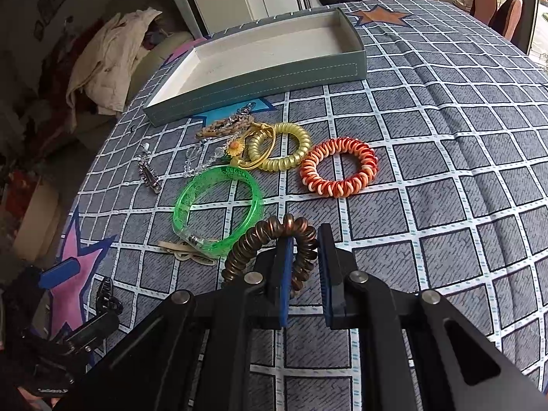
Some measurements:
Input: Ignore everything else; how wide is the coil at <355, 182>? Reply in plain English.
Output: Around 0.057m, I'd say.
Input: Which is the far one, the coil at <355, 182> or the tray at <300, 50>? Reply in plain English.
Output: It would be the tray.
